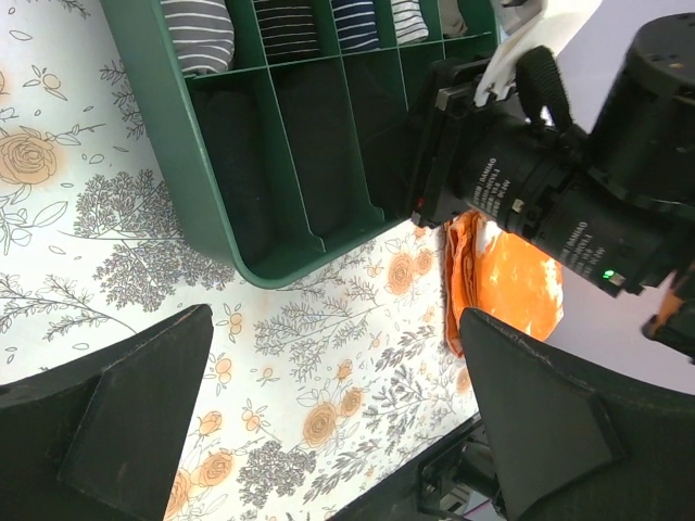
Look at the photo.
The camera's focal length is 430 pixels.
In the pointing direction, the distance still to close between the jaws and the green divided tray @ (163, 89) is twelve centimetres.
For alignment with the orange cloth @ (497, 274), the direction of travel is right.
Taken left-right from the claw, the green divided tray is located nine centimetres left.
